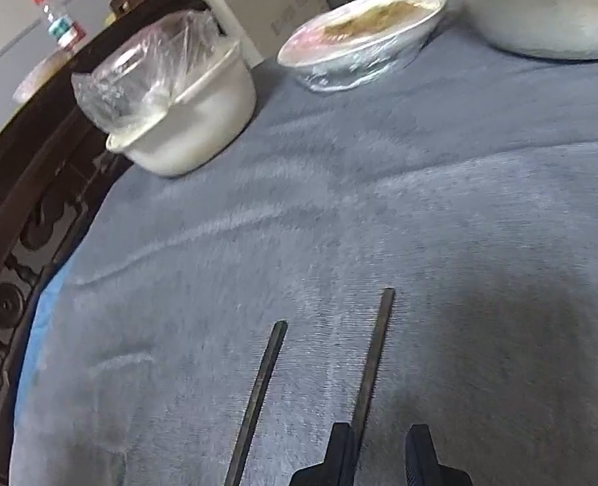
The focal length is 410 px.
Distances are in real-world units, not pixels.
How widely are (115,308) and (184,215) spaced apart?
105 millimetres

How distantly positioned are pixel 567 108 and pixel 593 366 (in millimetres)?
185

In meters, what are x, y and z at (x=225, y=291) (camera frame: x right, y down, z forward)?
(-0.050, 0.032, 0.270)

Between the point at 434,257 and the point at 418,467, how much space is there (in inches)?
5.20

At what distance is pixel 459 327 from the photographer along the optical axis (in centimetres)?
17.0

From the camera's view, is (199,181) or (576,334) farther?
(199,181)

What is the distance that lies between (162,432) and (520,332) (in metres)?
0.21

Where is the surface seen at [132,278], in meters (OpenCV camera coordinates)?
(-0.156, 0.026, 0.356)

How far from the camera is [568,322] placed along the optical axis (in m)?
0.14

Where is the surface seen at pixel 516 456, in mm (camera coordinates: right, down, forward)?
(83, 80, 122)

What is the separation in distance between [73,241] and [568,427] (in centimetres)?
59.5

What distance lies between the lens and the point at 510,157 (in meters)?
0.22

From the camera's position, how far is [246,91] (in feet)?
1.34

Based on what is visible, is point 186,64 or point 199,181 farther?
point 199,181

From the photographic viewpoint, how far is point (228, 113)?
39.5cm

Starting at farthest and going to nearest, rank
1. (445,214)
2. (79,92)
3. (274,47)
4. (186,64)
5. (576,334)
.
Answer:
(274,47)
(79,92)
(186,64)
(445,214)
(576,334)

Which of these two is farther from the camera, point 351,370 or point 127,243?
point 127,243

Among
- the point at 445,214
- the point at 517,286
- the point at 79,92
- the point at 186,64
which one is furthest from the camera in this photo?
the point at 79,92

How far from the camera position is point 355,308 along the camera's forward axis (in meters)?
0.21

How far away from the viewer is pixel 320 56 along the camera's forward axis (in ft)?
1.25

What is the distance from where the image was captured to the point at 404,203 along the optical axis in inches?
9.26

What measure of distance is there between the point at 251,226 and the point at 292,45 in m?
0.28

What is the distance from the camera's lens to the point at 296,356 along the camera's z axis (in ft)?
0.68
